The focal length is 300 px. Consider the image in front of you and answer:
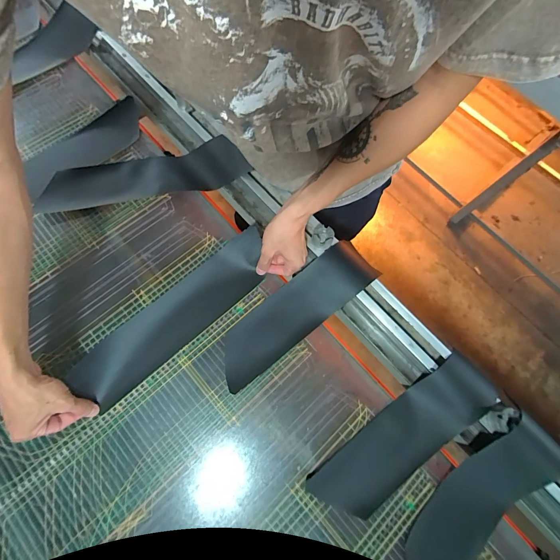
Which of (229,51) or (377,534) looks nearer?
(229,51)

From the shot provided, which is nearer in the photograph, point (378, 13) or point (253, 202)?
point (378, 13)

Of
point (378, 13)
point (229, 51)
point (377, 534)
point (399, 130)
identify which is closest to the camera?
point (378, 13)

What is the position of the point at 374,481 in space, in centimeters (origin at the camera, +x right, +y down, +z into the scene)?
(14.3, 30.4, 44.6)

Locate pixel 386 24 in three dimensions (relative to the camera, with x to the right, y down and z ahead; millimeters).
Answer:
(74, -177, 205)

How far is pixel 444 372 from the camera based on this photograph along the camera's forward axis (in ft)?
1.570

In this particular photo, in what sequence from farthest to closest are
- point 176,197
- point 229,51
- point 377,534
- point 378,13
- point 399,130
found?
point 176,197, point 377,534, point 399,130, point 229,51, point 378,13

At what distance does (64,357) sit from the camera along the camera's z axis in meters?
0.475

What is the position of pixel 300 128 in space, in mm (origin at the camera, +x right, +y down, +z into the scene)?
(25, -185, 361)

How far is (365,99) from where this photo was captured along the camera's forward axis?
34.8cm

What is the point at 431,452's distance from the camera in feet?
1.486

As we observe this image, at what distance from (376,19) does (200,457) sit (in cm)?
53.9

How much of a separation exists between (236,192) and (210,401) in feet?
1.256

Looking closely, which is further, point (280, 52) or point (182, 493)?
point (182, 493)

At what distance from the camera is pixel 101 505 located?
16.56 inches

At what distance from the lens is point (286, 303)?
51.9cm

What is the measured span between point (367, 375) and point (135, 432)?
1.232 feet

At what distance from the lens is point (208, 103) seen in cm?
29.1

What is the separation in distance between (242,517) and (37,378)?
1.100ft

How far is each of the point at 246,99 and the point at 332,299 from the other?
0.337 meters

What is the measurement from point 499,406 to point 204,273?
1.679 feet

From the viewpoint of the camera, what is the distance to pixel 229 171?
574 mm

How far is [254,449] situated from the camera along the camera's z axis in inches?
17.70
